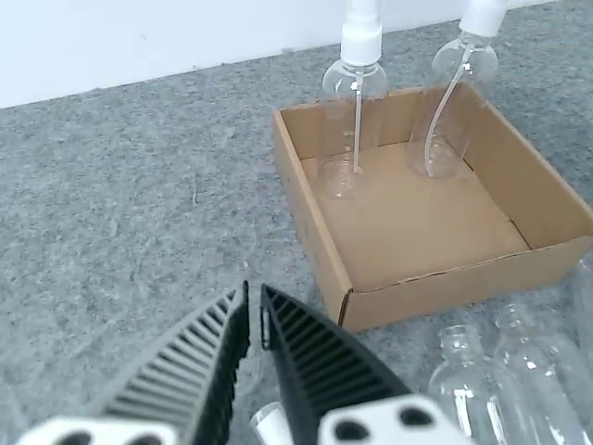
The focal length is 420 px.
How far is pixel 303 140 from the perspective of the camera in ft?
1.084

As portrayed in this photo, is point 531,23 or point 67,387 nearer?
point 67,387

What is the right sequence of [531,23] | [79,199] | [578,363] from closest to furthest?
[578,363] → [79,199] → [531,23]

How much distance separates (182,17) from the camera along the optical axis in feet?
1.323

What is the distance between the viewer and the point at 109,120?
38.7 centimetres

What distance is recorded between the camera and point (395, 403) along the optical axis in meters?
0.077

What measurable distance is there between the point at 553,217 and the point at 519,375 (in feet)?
0.329

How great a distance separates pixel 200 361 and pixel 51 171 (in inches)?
12.52

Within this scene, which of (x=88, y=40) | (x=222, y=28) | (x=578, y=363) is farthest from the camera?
(x=222, y=28)

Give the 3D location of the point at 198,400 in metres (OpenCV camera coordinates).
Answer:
(-0.018, 0.034, 0.081)

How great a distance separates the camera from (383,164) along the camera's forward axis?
0.345 m

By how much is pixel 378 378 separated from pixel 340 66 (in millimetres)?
210

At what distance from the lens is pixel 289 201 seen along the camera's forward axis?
0.308 meters

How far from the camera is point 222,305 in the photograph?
0.116 meters

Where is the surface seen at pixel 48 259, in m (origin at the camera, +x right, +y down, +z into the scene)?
(-0.169, 0.024, 0.289)

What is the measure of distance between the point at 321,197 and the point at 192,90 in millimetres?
194

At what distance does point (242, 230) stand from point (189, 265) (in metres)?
0.045

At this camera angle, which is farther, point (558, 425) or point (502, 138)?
point (502, 138)

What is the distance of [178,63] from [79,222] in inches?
8.30

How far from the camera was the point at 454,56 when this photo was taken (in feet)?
0.907

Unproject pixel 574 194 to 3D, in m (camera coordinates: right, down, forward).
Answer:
(0.166, -0.018, 0.249)

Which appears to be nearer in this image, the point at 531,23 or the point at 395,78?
the point at 395,78

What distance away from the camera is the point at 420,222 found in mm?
306
